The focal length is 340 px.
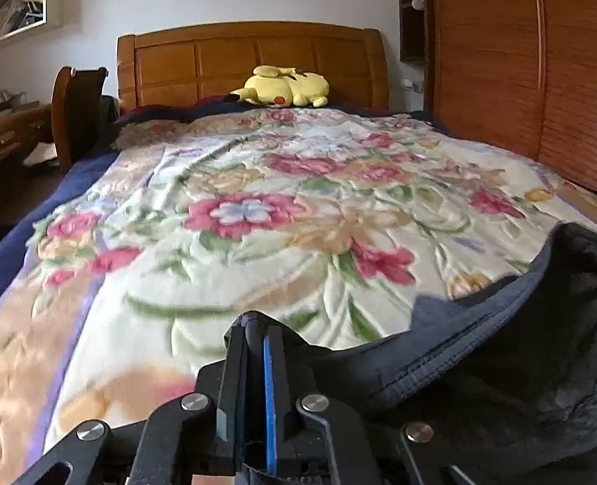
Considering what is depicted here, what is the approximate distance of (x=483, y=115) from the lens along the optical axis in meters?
1.241

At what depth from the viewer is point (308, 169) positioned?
804mm

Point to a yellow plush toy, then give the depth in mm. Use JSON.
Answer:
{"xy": [281, 88], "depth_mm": 1402}

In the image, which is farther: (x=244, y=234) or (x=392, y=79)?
(x=392, y=79)

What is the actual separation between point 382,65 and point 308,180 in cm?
135.2

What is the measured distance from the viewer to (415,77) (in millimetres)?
1790

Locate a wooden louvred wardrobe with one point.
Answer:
[565,52]

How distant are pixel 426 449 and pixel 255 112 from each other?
1.420 m

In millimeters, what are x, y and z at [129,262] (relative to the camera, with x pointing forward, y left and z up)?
(411, 224, -25)

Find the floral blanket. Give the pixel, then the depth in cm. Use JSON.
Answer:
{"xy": [265, 227], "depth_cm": 51.5}

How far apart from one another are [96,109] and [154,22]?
0.659 metres

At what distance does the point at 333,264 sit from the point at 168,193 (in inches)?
15.09

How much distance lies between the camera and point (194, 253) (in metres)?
0.439

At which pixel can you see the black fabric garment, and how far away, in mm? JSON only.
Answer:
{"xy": [511, 379], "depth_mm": 235}

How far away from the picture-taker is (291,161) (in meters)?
0.873

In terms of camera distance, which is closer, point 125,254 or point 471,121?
point 125,254

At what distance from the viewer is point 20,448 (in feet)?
0.523

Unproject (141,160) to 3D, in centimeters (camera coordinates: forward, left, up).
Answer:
(86.9, 44.1, 23.9)

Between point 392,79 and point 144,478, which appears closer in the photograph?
point 144,478

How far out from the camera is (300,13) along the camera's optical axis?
1.480 m

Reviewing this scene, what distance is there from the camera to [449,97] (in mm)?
1418

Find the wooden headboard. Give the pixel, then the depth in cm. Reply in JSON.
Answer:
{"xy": [249, 52], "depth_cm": 146.0}
